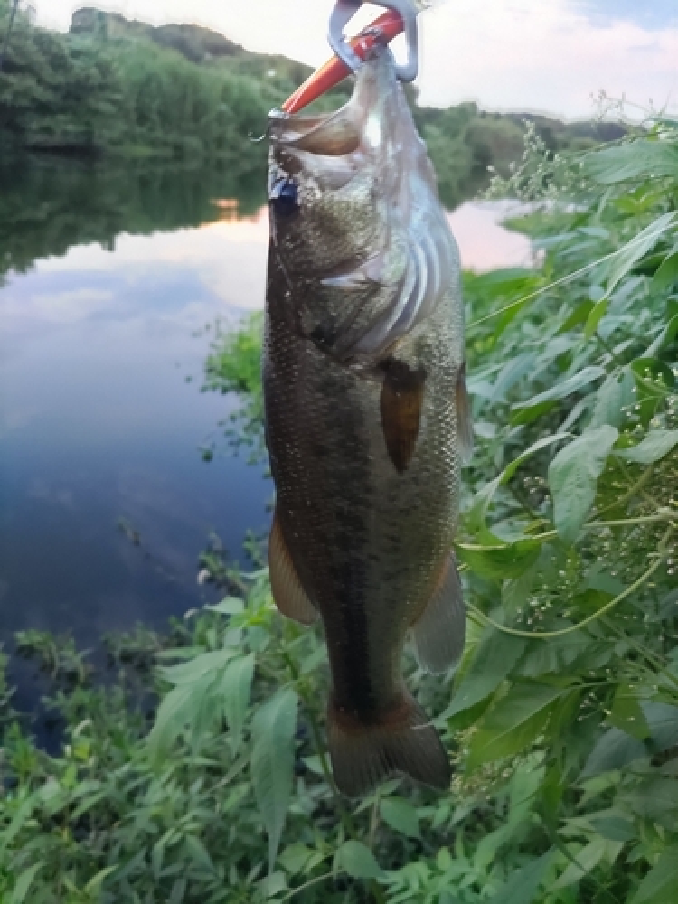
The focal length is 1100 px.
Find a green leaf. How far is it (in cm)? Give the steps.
Position in the image: (273, 763)
Opposite edges: (270, 870), (277, 691)
Apparent span = sqrt((277 - 270)^2 + (870 - 691)^2) = 179 px
Actual span: about 10.9 cm
Depth = focal length * actual span / apparent span = 1100 * 10.9 / 179 = 67.0 cm
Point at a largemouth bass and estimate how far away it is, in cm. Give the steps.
Position in the image: (366, 418)
Opposite edges: (360, 71), (382, 776)
Apparent span = sqrt((382 - 360)^2 + (776 - 71)^2) = 705 px
Actual span: about 32.6 cm
Depth = focal length * actual span / apparent span = 1100 * 32.6 / 705 = 50.9 cm
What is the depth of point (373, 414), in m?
0.499
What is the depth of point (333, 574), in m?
0.525
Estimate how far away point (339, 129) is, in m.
0.502
